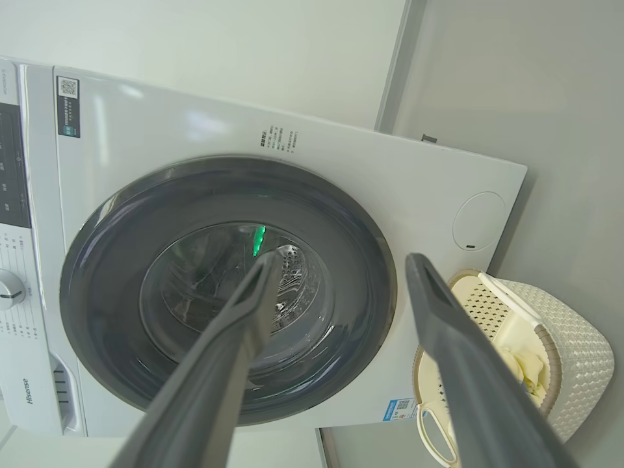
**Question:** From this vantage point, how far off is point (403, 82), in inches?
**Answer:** roughly 42 inches

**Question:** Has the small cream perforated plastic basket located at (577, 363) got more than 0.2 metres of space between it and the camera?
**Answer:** yes

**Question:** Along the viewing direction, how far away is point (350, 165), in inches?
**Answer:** roughly 18 inches

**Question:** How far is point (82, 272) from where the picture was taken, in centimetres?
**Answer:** roughly 41 centimetres

